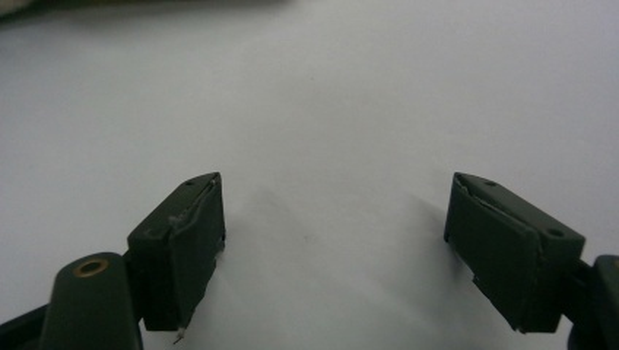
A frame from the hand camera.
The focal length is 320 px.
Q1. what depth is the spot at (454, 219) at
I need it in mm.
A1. 89 millimeters

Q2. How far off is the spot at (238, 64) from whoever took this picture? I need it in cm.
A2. 14.5 centimeters

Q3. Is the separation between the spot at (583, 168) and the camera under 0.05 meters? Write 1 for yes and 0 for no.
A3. 0

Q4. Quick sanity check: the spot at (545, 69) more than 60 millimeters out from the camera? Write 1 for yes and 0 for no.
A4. 1

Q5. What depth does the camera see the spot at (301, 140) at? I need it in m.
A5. 0.125 meters

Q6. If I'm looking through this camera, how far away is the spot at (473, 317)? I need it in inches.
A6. 3.4 inches

